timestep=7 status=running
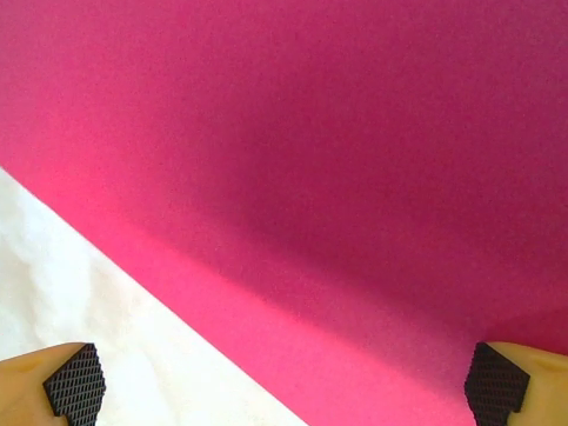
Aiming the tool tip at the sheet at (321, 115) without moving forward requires 0.7 cm right and 4.3 cm up.
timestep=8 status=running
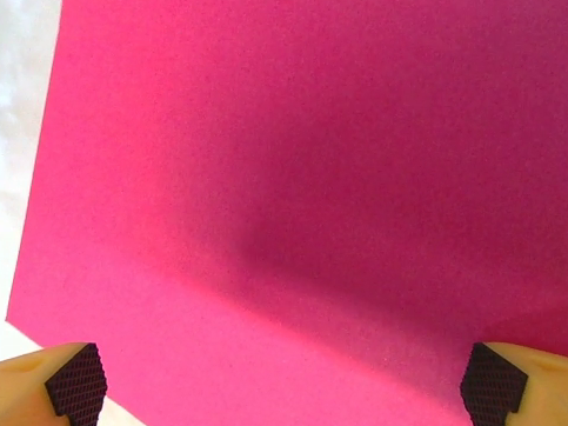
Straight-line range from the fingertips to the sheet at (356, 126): 5.1 cm.
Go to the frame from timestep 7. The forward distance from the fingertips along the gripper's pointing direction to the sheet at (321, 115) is 3.0 cm.
